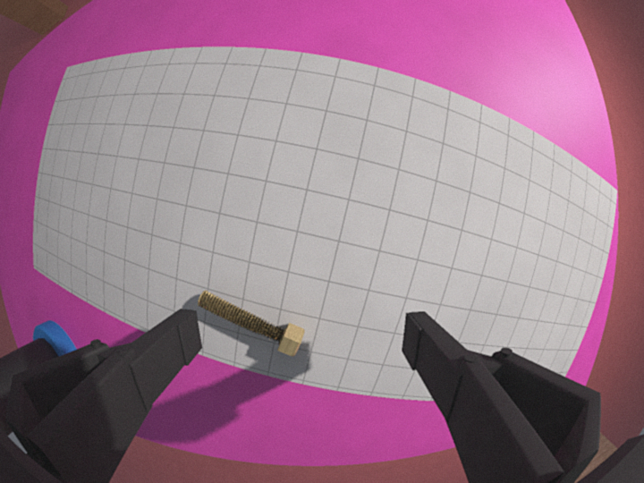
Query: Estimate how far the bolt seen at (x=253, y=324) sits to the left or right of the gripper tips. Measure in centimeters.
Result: left: 3.0 centimeters
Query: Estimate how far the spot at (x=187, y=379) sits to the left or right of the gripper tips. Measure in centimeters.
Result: left: 9.7 centimeters
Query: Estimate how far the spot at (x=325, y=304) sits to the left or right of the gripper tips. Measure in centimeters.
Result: right: 1.3 centimeters
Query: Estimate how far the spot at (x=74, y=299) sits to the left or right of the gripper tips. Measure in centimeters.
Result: left: 22.3 centimeters
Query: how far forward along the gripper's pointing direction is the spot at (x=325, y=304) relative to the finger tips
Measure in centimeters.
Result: around 4.4 centimeters
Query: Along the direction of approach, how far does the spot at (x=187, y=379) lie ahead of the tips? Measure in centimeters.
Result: around 4.7 centimeters
